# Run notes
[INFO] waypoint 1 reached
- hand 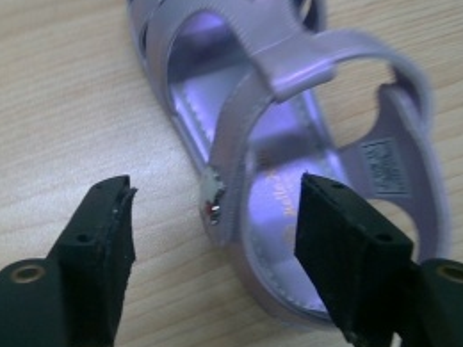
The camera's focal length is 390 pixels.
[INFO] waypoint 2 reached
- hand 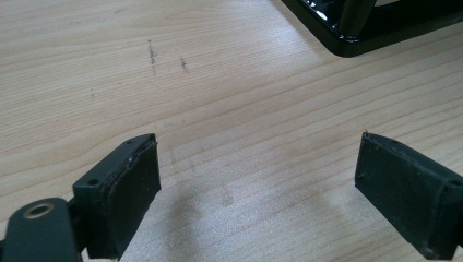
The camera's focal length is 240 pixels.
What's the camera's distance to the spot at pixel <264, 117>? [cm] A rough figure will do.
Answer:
14 cm
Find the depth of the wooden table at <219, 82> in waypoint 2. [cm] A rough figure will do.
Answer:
16 cm
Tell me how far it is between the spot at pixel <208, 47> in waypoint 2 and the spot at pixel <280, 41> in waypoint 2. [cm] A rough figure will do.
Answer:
5 cm
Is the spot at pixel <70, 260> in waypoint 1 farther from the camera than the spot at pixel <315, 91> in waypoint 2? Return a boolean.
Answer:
false
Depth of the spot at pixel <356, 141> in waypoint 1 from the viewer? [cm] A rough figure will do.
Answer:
16 cm
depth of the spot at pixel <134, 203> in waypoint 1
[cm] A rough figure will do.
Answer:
16 cm
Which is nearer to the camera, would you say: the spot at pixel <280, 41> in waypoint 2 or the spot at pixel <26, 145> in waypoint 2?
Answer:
the spot at pixel <26, 145> in waypoint 2
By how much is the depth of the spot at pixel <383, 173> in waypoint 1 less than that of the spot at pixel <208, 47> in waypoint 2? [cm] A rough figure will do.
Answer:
3 cm
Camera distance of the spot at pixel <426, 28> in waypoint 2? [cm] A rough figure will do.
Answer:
17 cm
